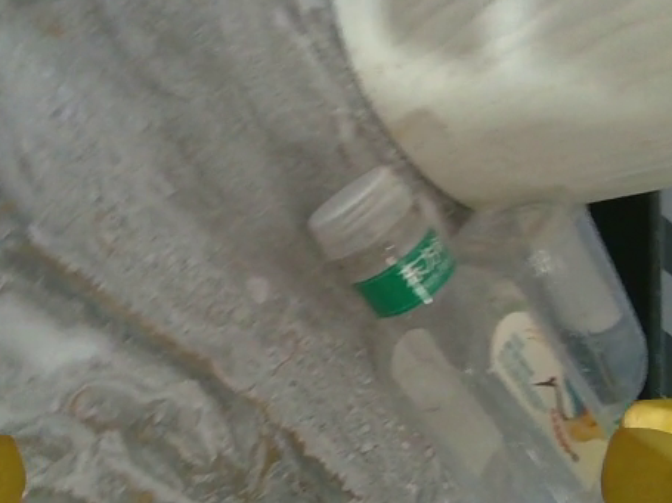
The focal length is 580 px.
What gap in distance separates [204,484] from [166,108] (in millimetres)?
138

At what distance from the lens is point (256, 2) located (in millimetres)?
255

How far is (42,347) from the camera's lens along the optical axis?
17.3cm

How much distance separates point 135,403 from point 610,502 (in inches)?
5.69

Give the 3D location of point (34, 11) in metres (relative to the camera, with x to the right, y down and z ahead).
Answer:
(-0.104, -0.083, 0.191)

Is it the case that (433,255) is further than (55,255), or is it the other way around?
(433,255)

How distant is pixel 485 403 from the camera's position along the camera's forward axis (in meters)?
0.222

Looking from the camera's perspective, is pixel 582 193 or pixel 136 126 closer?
pixel 136 126

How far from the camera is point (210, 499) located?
198 millimetres

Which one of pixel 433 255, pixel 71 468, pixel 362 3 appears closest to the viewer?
pixel 71 468

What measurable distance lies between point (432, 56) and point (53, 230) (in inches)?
6.61

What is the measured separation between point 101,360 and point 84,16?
0.404 ft

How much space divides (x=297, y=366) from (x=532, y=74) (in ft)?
0.482

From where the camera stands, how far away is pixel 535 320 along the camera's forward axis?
241 mm

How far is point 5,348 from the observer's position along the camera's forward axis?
0.167 m

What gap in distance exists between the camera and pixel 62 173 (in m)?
0.187

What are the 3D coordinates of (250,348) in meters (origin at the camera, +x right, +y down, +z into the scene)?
(-0.033, 0.037, 0.219)

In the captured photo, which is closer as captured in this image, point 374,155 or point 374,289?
point 374,289

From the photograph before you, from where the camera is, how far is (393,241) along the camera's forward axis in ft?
0.714

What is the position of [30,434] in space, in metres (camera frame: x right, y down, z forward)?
(-0.091, 0.055, 0.166)

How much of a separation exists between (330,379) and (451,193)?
0.124 metres

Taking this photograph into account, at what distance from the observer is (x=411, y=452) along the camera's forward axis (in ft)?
0.854

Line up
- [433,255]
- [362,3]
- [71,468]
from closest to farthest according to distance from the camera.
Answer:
1. [71,468]
2. [433,255]
3. [362,3]
